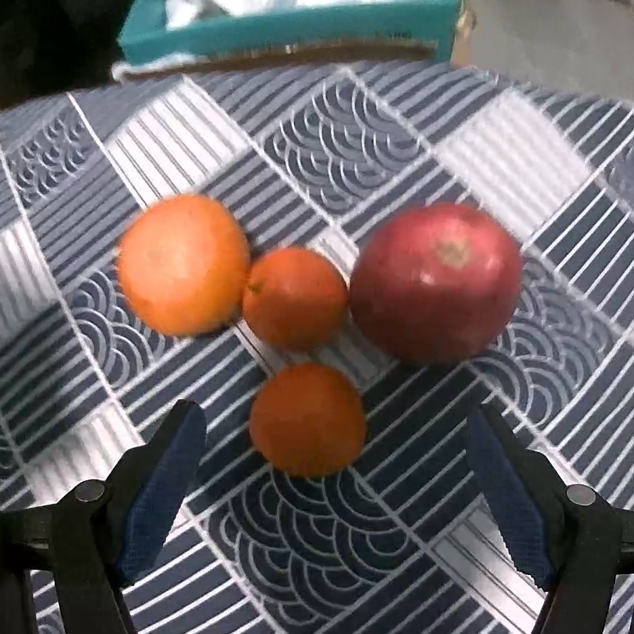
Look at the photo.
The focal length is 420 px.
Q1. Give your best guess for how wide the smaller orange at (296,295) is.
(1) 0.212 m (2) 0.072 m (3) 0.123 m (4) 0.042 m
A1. 4

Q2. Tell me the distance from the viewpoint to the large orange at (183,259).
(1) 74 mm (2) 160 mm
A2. 2

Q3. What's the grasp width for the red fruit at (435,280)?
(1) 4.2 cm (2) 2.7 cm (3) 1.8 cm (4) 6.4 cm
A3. 4

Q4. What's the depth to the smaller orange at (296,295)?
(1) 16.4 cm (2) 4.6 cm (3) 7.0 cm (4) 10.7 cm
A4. 1

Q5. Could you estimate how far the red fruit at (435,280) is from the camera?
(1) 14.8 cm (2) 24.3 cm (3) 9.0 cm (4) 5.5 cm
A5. 1

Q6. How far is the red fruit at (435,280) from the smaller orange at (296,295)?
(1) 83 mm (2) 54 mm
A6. 2

